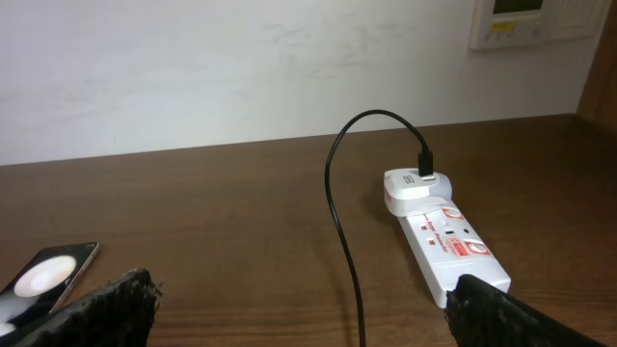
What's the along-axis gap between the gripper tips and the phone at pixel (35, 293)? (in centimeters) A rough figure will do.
17
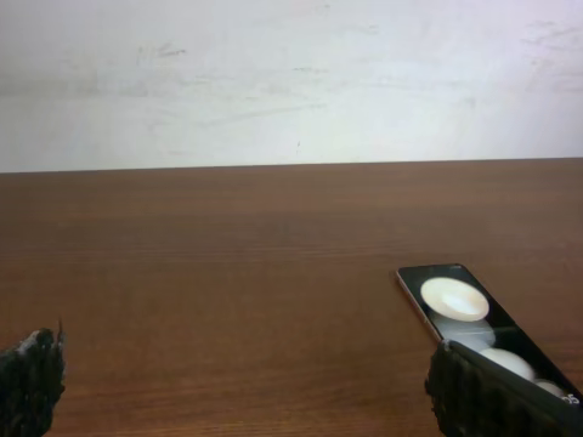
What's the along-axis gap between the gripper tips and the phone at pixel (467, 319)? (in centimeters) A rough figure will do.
19
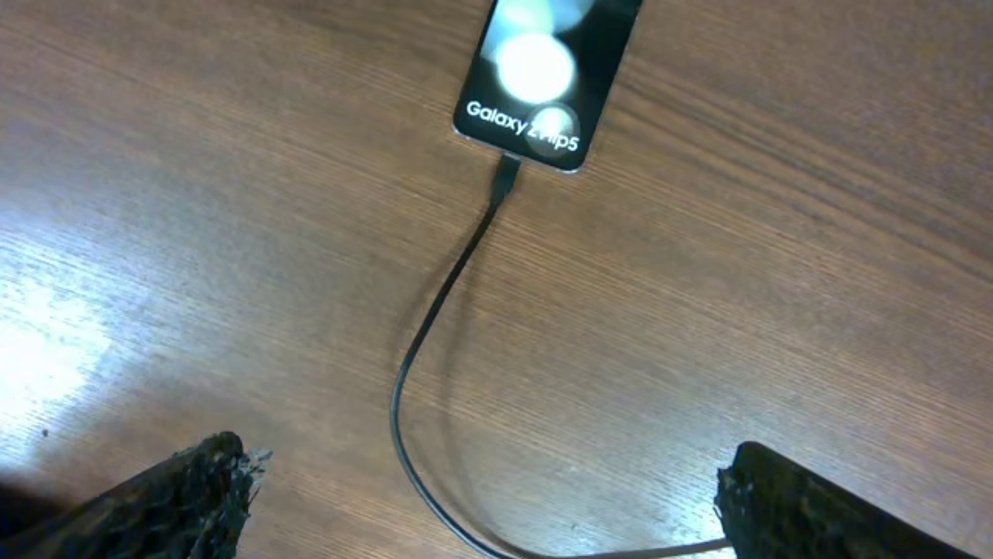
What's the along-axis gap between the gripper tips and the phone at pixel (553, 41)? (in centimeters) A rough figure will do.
22
